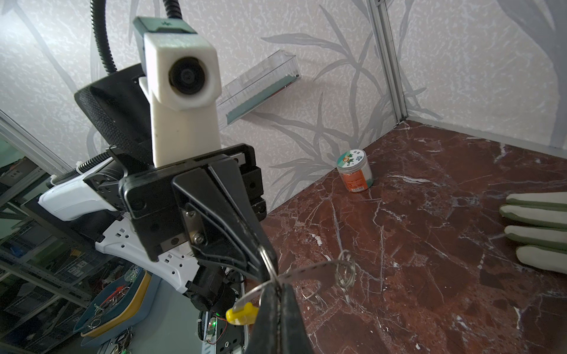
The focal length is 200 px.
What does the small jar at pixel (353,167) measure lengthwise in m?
0.114 m
